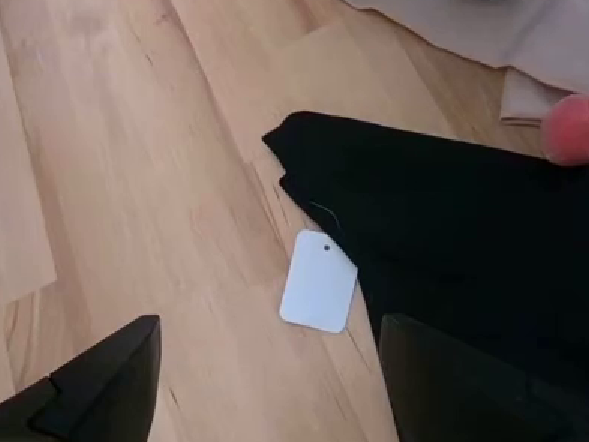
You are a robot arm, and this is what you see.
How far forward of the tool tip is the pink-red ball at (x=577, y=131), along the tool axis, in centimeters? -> 13.3 cm
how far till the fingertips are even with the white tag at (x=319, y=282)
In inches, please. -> 5.7 in
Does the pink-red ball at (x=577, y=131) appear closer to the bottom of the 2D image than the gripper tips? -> no
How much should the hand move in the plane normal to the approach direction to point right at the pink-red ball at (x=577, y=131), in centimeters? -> 14.8 cm right, 3.0 cm up
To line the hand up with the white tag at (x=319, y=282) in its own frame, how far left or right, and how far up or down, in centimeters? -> 3.6 cm right, 5.2 cm down
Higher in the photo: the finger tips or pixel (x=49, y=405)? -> the finger tips
